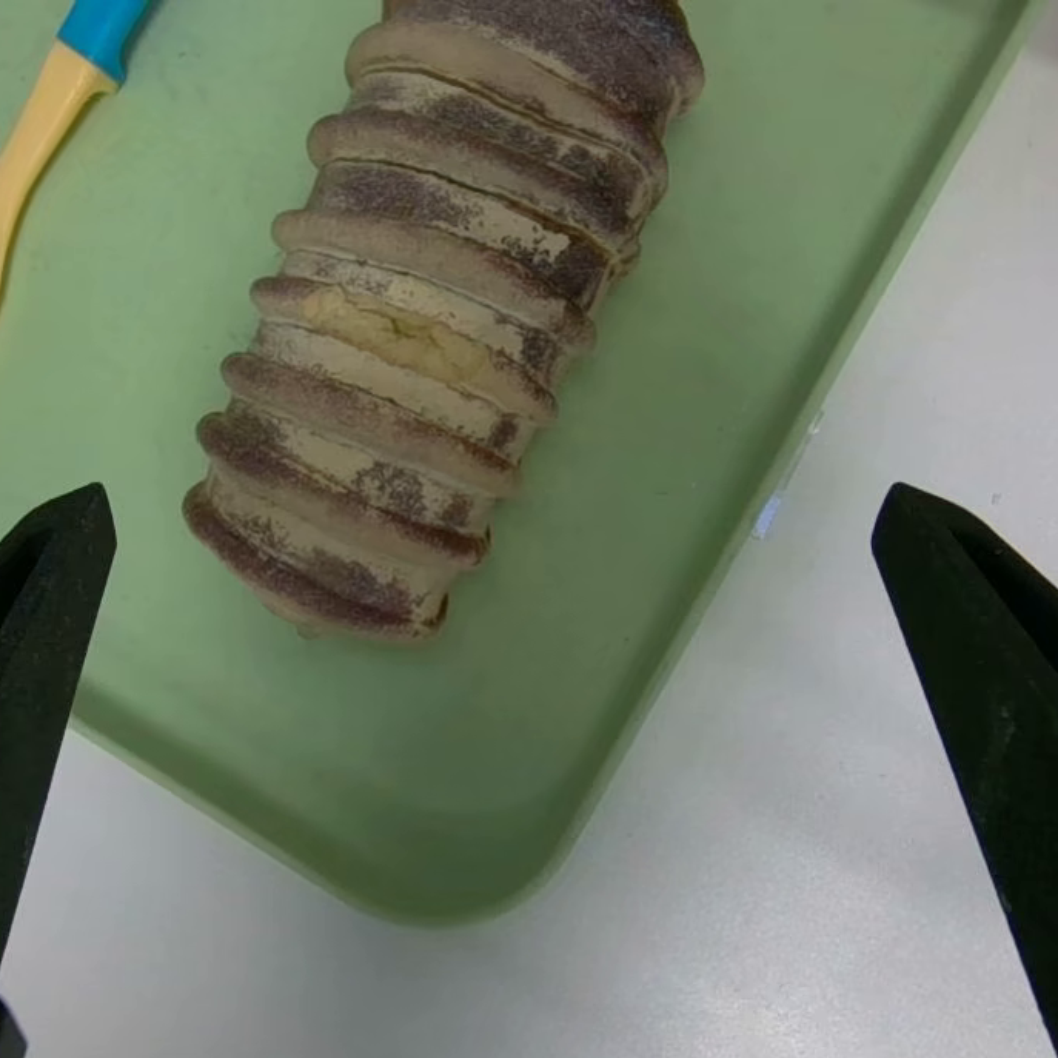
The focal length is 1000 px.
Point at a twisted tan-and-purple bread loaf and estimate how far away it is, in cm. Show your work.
Location: (461, 233)
Endpoints: (276, 221), (579, 353)
Size in the image = sqrt((579 - 276)**2 + (353 - 221)**2) = 331 px
True size ~ 6.5 cm
Depth = focal length * true size / size in the image = 1000 * 6.5 / 331 = 19.6 cm
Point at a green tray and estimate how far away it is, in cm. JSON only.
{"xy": [405, 764], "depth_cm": 22.3}
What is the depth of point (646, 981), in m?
0.21
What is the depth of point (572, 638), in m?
0.22
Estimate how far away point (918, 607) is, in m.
0.10
